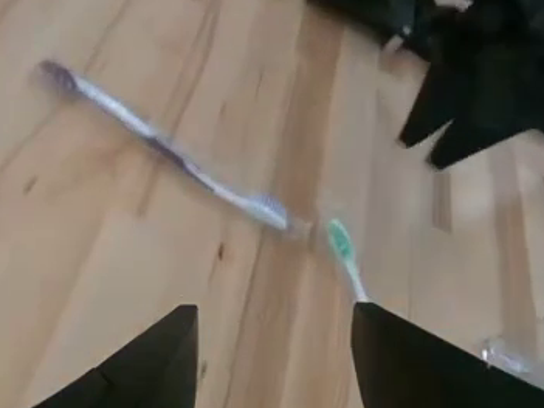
The depth gap between the spot at pixel (237, 287) and the farther spot at pixel (324, 169) is 3.5 inches.
Checking the spot at pixel (488, 256) against the spot at pixel (437, 359), the farther from the camera turns out to be the spot at pixel (488, 256).
Seen from the camera, of the spot at pixel (459, 283) and the spot at pixel (501, 2) the further one is the spot at pixel (459, 283).
The actual distance between the spot at pixel (459, 283) and the spot at pixel (324, 169) is close to 5.5 inches.
The depth of the spot at pixel (140, 2) is 15.4 inches.
